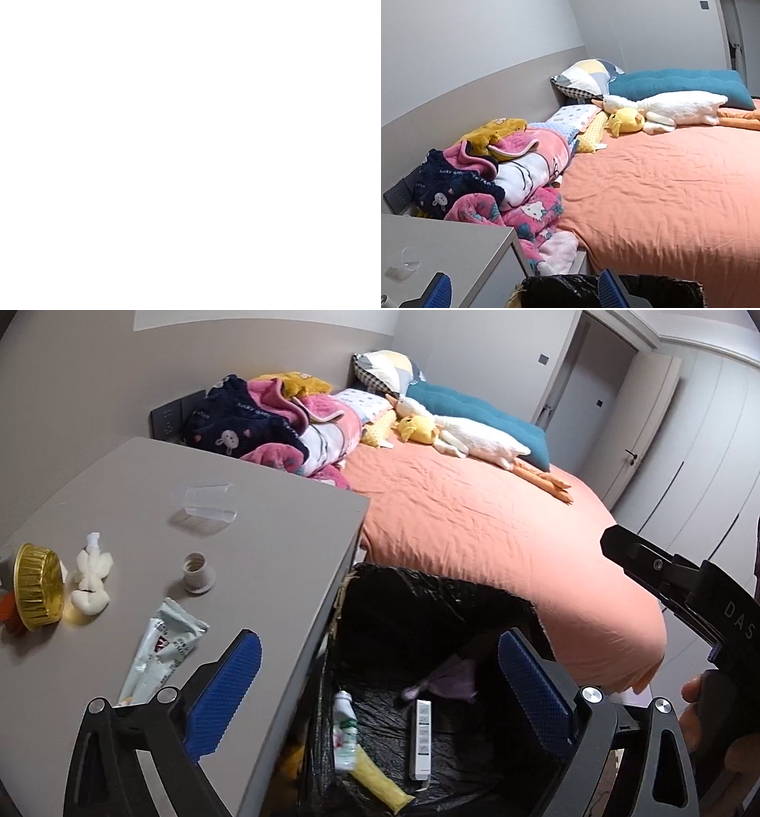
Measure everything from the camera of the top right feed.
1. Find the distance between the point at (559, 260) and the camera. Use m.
0.662 m
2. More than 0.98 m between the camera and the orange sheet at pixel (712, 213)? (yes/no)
no
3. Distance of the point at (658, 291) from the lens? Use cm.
34.0 cm
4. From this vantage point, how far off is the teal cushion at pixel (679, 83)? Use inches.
61.4 in
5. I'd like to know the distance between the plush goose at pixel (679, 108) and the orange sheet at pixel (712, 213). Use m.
0.762 m
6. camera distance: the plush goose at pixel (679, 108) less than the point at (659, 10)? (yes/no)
yes
